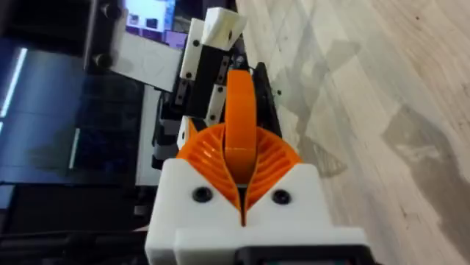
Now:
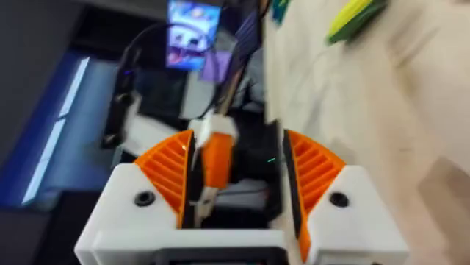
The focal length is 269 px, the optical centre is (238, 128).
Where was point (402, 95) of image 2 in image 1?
out of view
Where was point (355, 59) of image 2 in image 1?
out of view
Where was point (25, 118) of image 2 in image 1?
out of view
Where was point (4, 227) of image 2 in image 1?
out of view
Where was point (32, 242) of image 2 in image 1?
out of view
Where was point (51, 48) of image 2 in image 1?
out of view
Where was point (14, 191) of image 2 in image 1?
out of view
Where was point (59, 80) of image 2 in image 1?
out of view
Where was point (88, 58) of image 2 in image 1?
[28, 50]
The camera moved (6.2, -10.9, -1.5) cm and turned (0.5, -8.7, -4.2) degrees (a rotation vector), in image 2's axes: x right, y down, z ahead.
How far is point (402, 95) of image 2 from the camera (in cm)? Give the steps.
In image 1: out of view, so can't triangulate
Depth ~ 25.7 cm
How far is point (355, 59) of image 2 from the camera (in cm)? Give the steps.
In image 1: out of view, so can't triangulate
Depth ~ 34.2 cm
